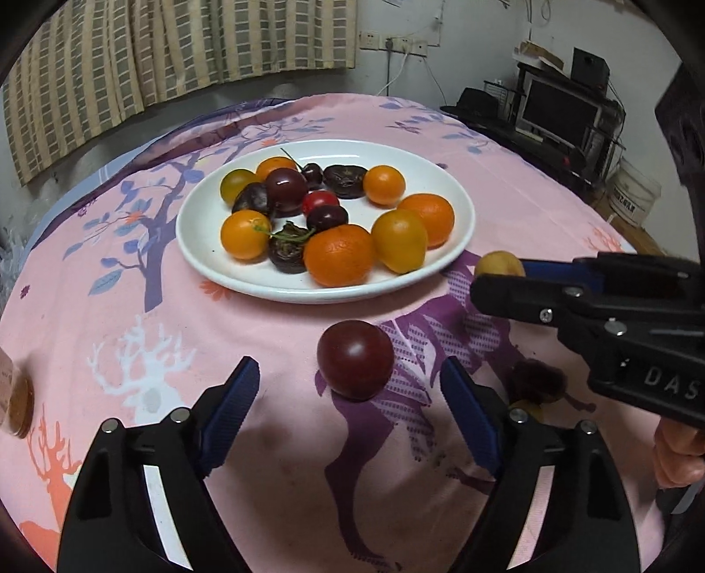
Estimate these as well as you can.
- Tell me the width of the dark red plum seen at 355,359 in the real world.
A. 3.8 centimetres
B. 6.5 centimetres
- A.
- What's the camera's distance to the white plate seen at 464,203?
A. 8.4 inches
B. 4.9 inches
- A.
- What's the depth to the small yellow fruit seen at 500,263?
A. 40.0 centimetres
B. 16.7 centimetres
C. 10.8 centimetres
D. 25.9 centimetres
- C.
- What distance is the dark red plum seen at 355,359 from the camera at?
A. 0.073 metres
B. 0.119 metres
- B.
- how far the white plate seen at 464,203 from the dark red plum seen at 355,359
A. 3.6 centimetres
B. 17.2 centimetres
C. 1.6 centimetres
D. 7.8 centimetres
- B.
